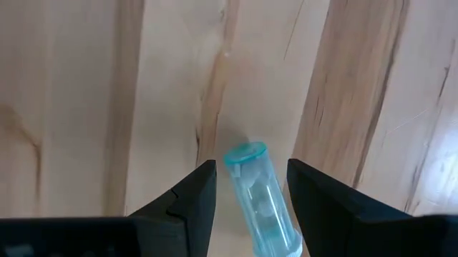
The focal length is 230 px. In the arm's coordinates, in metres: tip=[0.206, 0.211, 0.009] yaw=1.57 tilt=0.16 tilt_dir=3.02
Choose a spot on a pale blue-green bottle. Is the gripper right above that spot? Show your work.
Pale blue-green bottle: at (260, 200)
Spot straight below the gripper: (253, 161)
Gap right in the image ≈ 0.004 m
Gap up in the image ≈ -0.021 m
Image right, in the arm's axes = (cos(yaw), sin(yaw)) = (cos(1.57), sin(1.57)) = (0.001, 1.000)
Image up, in the arm's axes = (-sin(yaw), cos(yaw)) = (-1.000, 0.001)
Move = gap right × image right + gap up × image up = 0.004 × (0.001, 1.000) + (-0.021) × (-1.000, 0.001) = (0.021, 0.004) m
Target = tip + move = (0.206, 0.211) + (0.021, 0.004) = (0.227, 0.215) m
Length of the move = √(0.021² + 0.004²) = 0.021 m
Lined up (within 0.02 m)? 0.021 ≥ 0.02, so no
